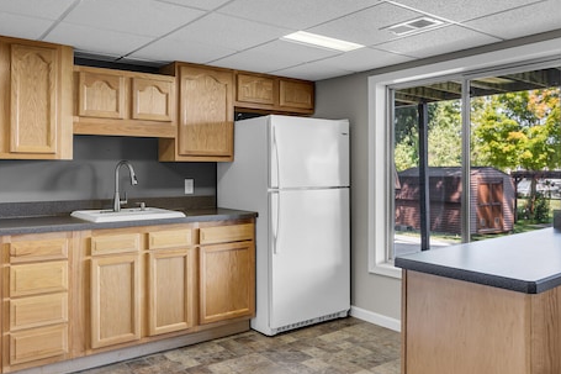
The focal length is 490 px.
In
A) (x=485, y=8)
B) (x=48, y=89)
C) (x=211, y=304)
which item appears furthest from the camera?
(x=211, y=304)

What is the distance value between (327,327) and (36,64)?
2.84 meters

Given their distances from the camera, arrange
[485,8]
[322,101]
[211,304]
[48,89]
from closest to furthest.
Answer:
[485,8] < [48,89] < [211,304] < [322,101]

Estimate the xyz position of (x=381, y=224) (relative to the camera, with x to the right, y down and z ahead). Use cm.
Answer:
(82, 30, 411)

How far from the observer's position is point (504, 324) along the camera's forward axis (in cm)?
159

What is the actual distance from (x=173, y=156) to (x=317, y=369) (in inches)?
71.4

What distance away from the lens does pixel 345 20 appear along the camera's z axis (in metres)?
2.70

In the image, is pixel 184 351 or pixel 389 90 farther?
pixel 389 90

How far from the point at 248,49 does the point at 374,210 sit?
5.46ft

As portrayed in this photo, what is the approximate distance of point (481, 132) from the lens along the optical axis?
141 inches

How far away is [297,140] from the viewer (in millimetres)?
3770

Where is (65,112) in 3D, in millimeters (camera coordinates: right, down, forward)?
(-1400, -483, 3082)

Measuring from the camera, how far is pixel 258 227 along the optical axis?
3.77 meters

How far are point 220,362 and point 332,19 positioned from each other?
2.21 m

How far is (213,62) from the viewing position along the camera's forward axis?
3.64m

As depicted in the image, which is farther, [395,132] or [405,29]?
[395,132]

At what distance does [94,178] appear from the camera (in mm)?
3551

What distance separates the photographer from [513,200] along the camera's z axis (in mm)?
3444

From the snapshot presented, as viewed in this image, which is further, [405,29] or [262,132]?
[262,132]

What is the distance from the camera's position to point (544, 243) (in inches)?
88.3

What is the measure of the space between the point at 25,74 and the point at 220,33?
1.25 meters

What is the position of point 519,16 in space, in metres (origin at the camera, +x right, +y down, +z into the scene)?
(1.27, -0.91, 2.71)

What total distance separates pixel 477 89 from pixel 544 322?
91.5 inches
